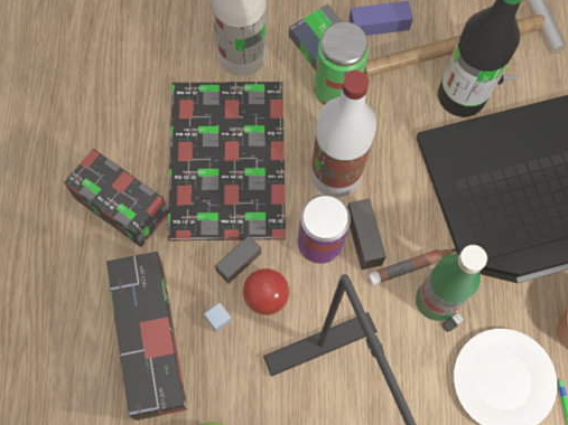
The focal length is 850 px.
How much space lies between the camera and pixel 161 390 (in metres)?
1.107

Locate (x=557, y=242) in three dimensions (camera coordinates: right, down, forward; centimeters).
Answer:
(38.7, 4.2, 121.5)

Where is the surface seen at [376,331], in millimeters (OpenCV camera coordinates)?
(129, 166, 1195)

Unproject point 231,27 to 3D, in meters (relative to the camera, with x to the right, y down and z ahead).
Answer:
(-0.074, -0.259, 1.186)

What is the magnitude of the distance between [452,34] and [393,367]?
0.539 m

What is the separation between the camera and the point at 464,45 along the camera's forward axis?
115.2 centimetres

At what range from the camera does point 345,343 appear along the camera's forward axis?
46.75 inches

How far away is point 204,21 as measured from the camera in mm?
1354

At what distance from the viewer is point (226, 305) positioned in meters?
1.212

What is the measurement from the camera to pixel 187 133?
50.26 inches

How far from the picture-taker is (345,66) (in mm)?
1180

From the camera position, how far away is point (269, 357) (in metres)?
1.179

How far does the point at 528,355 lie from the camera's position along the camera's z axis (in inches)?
46.82

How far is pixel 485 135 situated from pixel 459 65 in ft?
0.476
